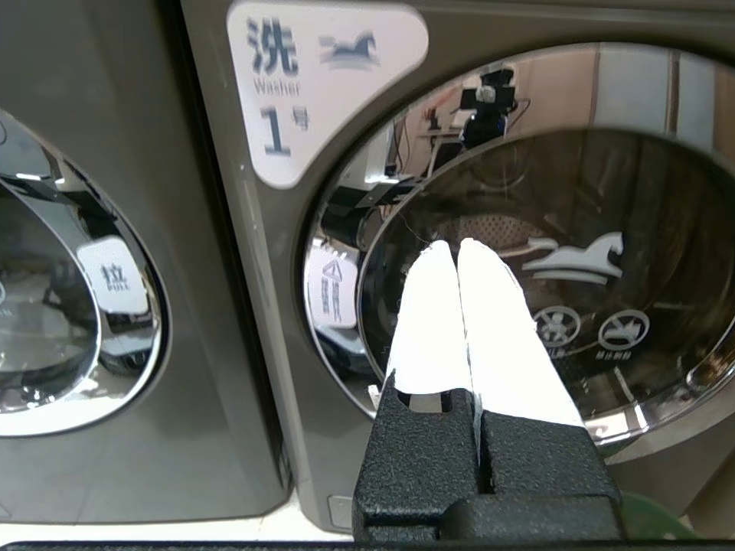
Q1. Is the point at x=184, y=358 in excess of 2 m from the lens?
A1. no

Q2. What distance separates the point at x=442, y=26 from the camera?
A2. 0.344 m

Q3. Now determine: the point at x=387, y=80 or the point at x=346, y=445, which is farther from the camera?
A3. the point at x=346, y=445

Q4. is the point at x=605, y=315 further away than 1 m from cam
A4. no

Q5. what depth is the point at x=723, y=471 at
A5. 0.765 m

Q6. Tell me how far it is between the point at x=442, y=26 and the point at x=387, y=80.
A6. 0.056 m

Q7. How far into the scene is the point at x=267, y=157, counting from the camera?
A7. 0.434 m

